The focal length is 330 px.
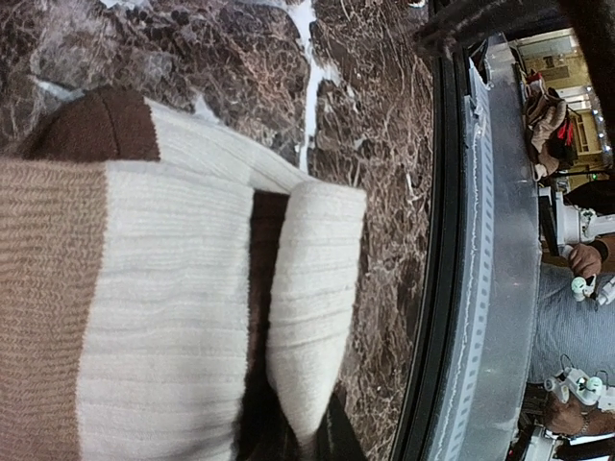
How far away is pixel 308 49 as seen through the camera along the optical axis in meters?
0.115

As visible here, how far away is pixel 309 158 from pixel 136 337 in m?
0.079

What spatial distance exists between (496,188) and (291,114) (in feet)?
0.831

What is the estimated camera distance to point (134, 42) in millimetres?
70

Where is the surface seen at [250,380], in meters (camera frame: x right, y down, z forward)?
(-0.013, 0.039, 0.080)

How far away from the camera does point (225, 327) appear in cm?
7.7

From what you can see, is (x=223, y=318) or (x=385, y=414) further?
(x=385, y=414)

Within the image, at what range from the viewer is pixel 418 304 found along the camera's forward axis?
0.162m

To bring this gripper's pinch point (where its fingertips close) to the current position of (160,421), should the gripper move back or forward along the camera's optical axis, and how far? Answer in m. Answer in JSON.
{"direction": "back", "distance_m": 0.028}

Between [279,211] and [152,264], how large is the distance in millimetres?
40

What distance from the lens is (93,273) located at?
52mm

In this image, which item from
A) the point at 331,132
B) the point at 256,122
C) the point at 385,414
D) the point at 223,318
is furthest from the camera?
the point at 385,414

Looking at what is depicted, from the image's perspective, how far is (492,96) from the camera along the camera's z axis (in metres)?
0.312

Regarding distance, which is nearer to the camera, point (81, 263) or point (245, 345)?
point (81, 263)

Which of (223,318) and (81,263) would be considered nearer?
(81,263)

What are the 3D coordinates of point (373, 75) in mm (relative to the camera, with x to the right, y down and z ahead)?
(35, -75, 144)

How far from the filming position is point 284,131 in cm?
10.5

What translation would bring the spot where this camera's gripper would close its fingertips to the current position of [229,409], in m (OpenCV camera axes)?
(-0.020, -0.006, -0.014)

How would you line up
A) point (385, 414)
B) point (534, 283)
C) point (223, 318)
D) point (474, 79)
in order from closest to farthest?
point (223, 318) → point (385, 414) → point (474, 79) → point (534, 283)

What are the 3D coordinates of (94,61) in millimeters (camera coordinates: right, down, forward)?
(-51, -42, 63)

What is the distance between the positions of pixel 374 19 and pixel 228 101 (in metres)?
0.116

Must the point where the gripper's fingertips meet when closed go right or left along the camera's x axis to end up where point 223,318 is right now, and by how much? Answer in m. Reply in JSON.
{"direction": "left", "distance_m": 0.021}

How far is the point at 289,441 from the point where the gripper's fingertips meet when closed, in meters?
0.021

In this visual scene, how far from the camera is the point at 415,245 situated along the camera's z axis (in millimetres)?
162

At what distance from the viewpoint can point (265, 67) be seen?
100mm

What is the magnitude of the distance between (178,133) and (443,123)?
0.620 feet

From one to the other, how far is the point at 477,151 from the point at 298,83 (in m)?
0.192
